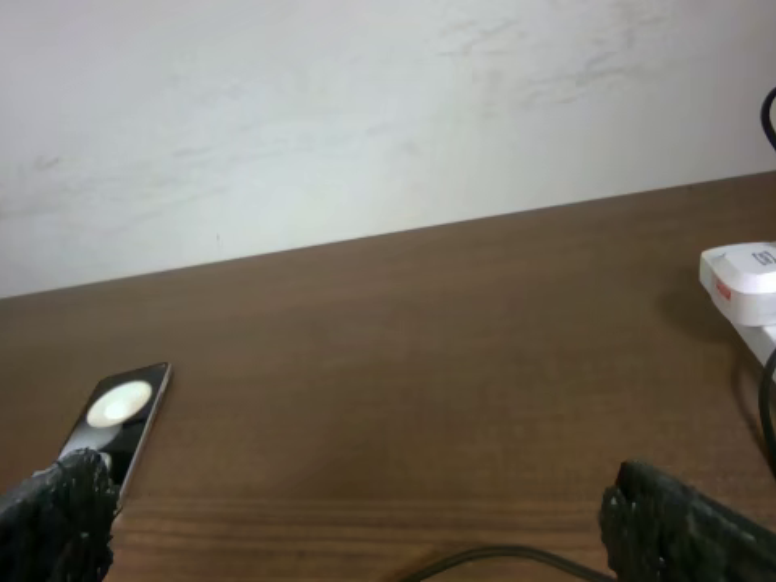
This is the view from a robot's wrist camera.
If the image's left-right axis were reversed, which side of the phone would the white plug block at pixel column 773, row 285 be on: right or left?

Left

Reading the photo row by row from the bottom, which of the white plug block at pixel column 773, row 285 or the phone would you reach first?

The phone

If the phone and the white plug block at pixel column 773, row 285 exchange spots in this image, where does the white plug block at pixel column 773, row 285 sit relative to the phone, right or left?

Left

